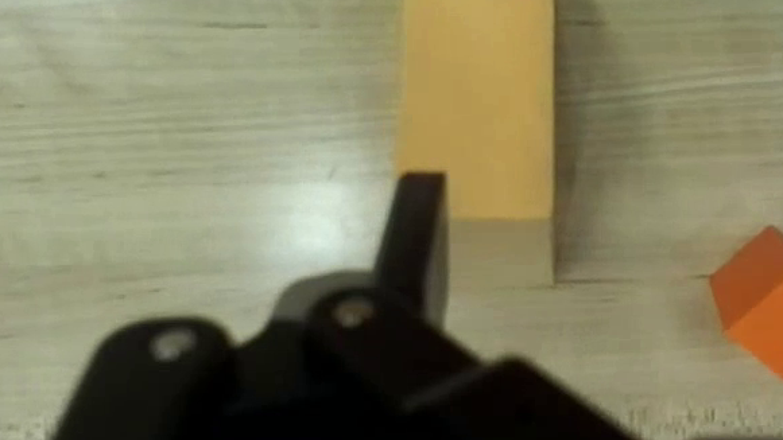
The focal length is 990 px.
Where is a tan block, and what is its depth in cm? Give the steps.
Pixel: (477, 76)
Opposite edges: (396, 112), (555, 112)
Apparent span = 555 - 396 = 159 px
True span ≈ 3.9 cm
Distance from the camera = focal length * true span / apparent span = 990 * 3.9 / 159 = 24.3 cm
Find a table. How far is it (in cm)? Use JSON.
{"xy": [11, 159], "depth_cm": 28.3}
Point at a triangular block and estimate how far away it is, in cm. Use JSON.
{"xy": [782, 304], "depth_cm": 26.9}
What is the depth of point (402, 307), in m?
0.114
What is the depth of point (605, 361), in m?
0.309
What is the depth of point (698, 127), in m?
0.278
